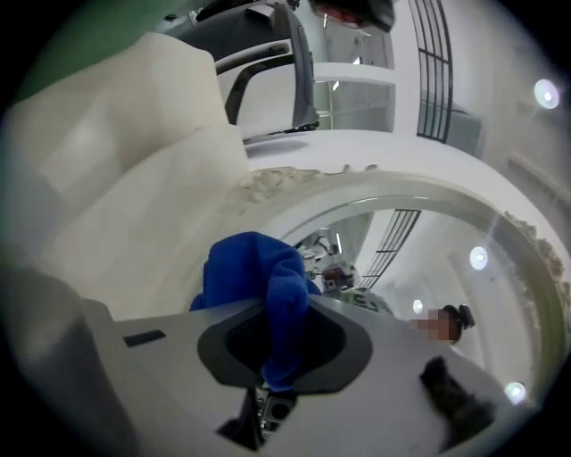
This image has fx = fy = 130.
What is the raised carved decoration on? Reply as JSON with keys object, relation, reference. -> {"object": "carved decoration", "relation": "on", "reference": "mirror frame"}
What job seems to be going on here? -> It looks like a mirror is being wiped with a blue cloth.
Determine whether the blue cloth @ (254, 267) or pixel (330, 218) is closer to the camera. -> blue cloth @ (254, 267)
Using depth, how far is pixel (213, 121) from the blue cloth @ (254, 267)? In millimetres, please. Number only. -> 415
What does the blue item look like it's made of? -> It looks like soft, towel-like fabric.
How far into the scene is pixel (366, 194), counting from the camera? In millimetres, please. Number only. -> 210
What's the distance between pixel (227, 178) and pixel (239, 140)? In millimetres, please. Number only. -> 129
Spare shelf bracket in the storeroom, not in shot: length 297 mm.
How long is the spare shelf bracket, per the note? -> The spare shelf bracket is 297 mm long.
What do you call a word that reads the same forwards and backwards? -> It's called a palindrome.
